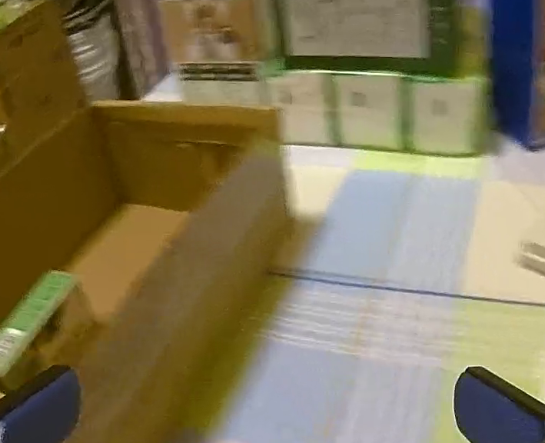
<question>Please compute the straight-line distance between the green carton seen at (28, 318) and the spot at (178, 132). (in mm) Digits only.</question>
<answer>230</answer>
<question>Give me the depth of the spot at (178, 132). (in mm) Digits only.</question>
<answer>550</answer>
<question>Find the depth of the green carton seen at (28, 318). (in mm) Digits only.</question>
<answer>423</answer>
